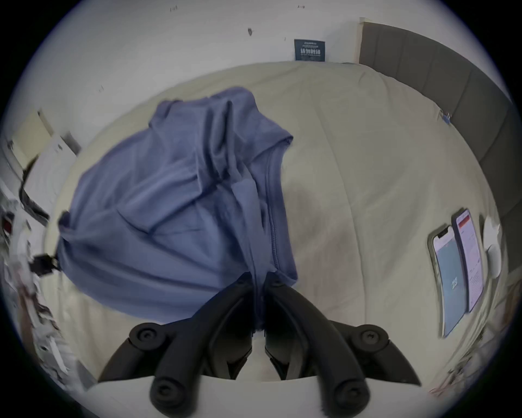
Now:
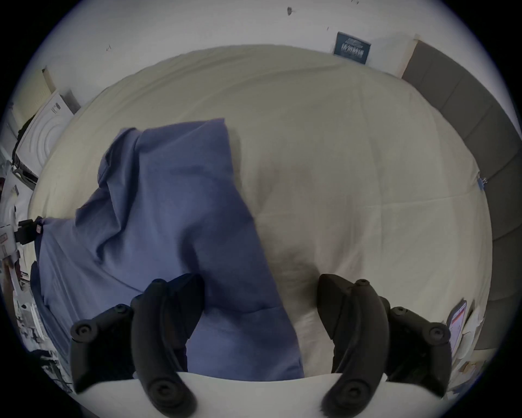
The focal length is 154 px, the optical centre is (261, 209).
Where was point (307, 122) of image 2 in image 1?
[260, 108]
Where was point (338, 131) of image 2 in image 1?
[282, 108]
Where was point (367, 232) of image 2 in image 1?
[306, 149]
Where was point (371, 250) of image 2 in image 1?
[312, 158]
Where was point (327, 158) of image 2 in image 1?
[273, 121]
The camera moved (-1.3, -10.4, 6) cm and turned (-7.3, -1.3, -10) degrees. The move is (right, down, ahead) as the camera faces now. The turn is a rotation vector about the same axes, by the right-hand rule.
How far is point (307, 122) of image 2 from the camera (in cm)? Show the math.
Same point in image 1: (260, 108)
Lens distortion: too large to triangulate
Estimated depth ≈ 14.5 cm
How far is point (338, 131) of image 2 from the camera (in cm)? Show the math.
Same point in image 1: (282, 108)
Lens distortion: too large to triangulate
Estimated depth ≈ 14.2 cm
